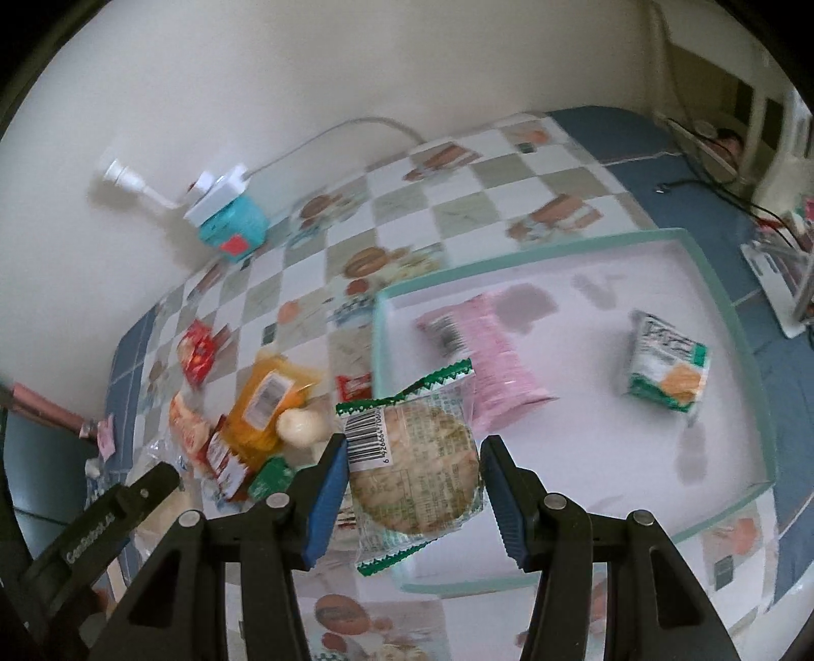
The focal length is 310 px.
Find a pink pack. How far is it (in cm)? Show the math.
Position in the image: (467, 329)
Endpoints: (456, 304), (517, 419)
Span in pixels = √((517 − 456)² + (419 − 304)²) = 130 px
True span ≈ 8.9 cm
Distance from the camera = focal length × true span ÷ span in pixels = 310 × 8.9 ÷ 130 = 21.2 cm
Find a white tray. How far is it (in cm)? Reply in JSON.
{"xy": [617, 453], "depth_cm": 17.4}
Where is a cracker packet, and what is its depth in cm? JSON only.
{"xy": [668, 370], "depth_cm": 15.7}
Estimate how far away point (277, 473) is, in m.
0.229
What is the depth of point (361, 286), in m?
0.308
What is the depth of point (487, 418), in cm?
19.2
